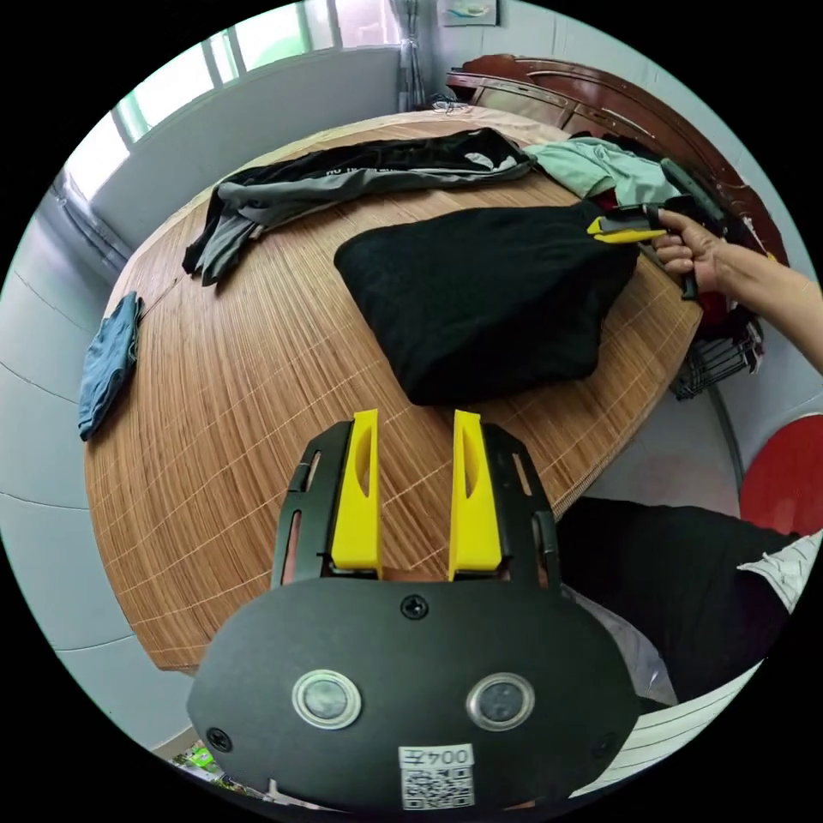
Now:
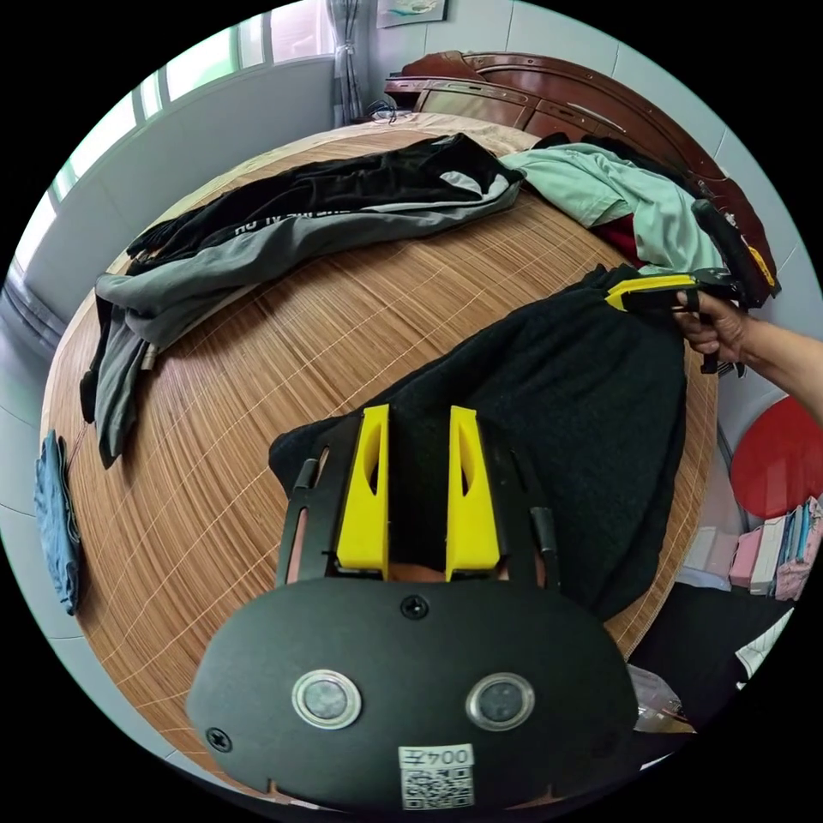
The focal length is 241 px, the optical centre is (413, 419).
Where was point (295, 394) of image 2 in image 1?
hidden
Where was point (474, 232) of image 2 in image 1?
[483, 190]
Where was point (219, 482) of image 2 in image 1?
[294, 281]
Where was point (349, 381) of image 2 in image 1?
hidden
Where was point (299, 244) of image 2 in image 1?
[367, 183]
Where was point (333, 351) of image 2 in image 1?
hidden
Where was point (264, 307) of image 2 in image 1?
[341, 213]
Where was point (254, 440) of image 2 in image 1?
[324, 262]
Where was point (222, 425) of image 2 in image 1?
[305, 258]
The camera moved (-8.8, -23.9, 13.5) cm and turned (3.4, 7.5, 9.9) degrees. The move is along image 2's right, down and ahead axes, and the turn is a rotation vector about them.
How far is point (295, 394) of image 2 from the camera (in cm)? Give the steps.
In image 1: hidden, so can't triangulate
Depth ≈ 22.6 cm
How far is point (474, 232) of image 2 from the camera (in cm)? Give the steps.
In image 1: (483, 190)
Lens distortion: too large to triangulate
Depth ≈ 32.4 cm
